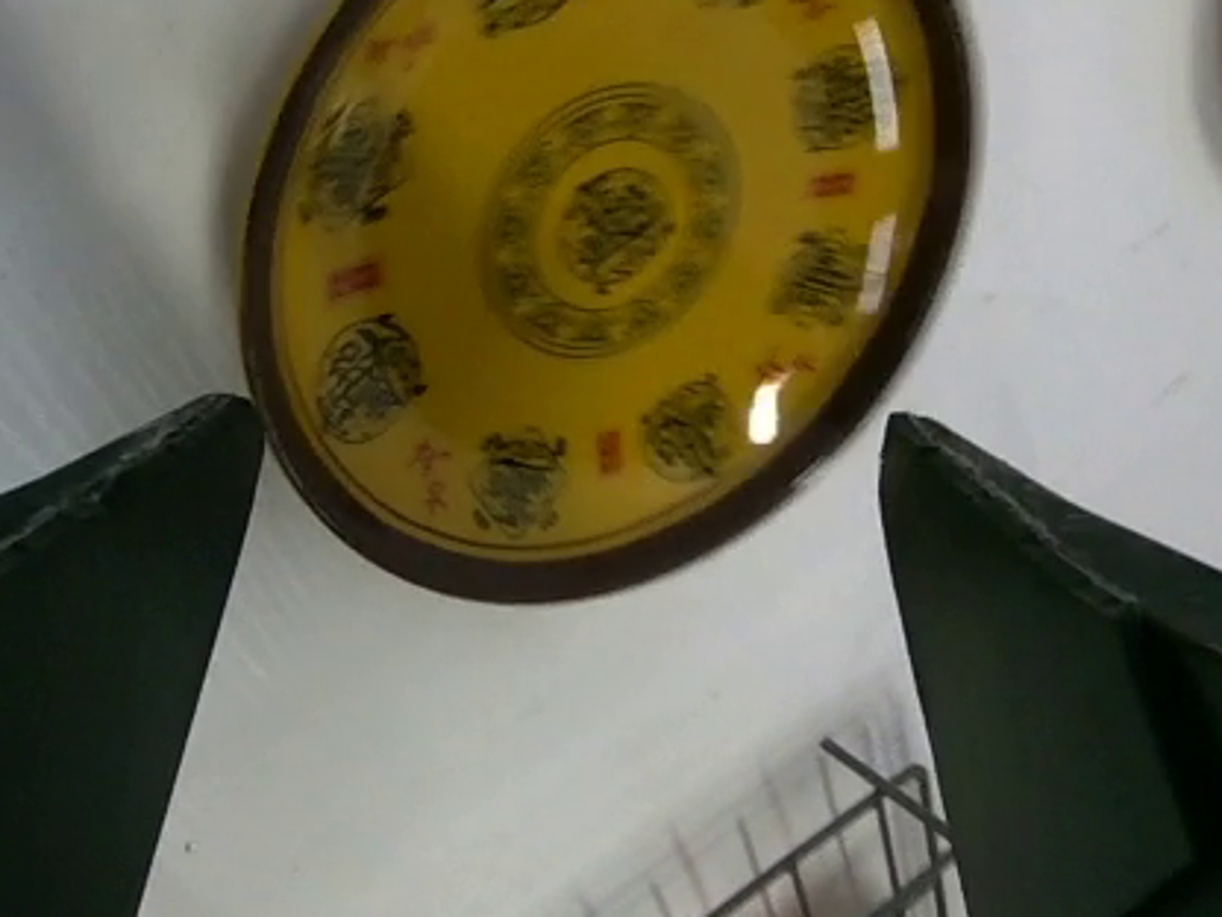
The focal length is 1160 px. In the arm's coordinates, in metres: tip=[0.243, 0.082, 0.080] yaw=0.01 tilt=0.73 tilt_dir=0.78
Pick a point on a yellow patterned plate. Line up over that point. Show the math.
Yellow patterned plate: at (609, 201)
Where the gripper would land: (384, 285)
Offset right in the picture ≈ 0.045 m
Offset up in the picture ≈ 0.008 m
Picture right, in the arm's axes = (cos(yaw), sin(yaw)) = (cos(0.01), sin(0.01)) = (1.000, 0.010)
Picture up, in the arm's axes = (-sin(yaw), cos(yaw)) = (-0.010, 1.000)
Move = offset right · picture right + offset up · picture up = 0.045 · (1.000, 0.010) + 0.008 · (-0.010, 1.000) = (0.045, 0.008) m
Target = tip + move = (0.243, 0.082) + (0.045, 0.008) = (0.288, 0.090) m
Distance to move = √(0.045² + 0.008²) = 0.046 m
Lined up already (within 0.02 m)? 0.046 ≥ 0.02, so no
